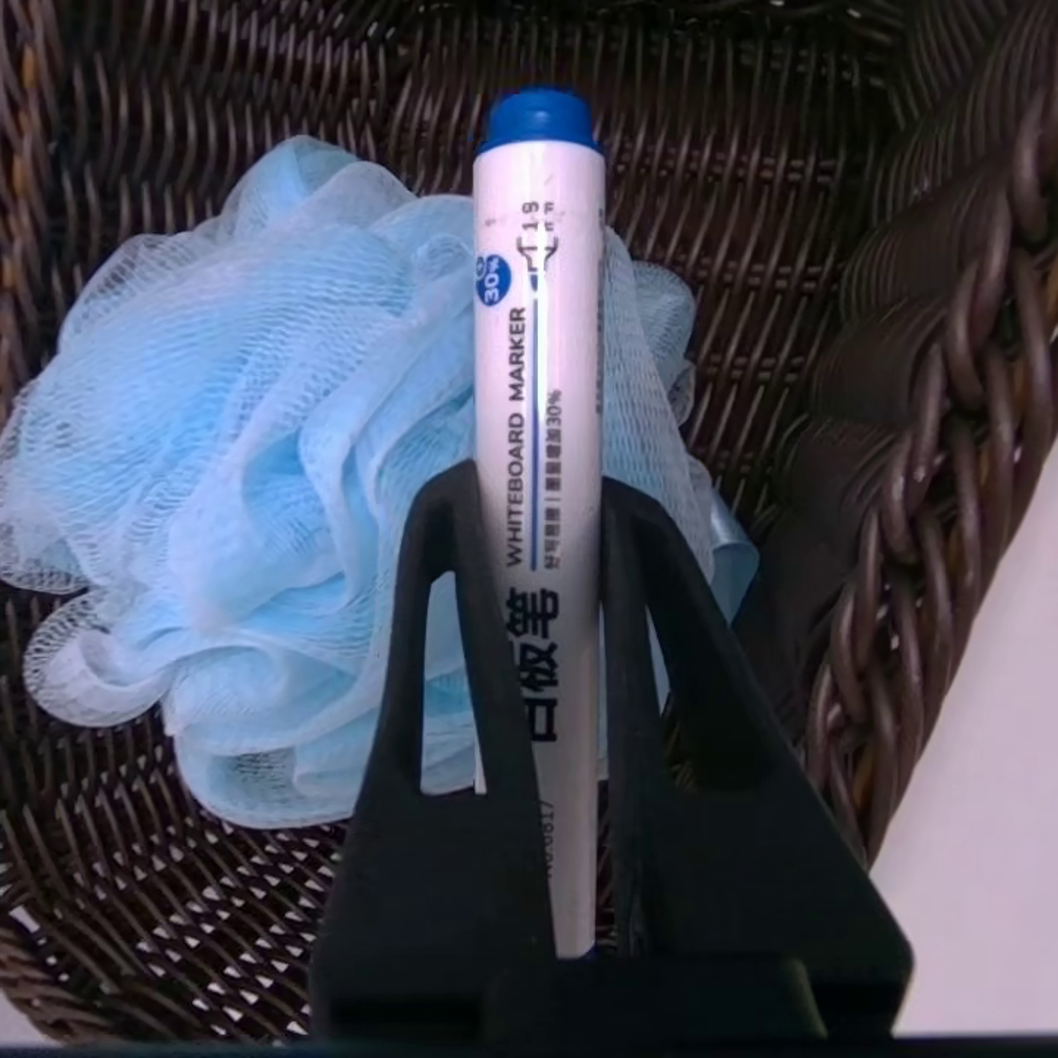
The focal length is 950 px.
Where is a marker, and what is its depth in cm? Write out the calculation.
Position in the image: (541, 159)
Edges: (486, 523), (599, 524)
Size in the image = √((599 − 486)² + (524 − 523)²) = 113 px
Real size ≈ 1.5 cm
Depth = focal length × real size ÷ size in the image = 950 × 1.5 ÷ 113 = 12.6 cm
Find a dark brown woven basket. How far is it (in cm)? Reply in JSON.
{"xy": [888, 156], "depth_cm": 20.2}
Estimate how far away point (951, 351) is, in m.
0.12
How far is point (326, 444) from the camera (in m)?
0.15
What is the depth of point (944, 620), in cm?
12.7
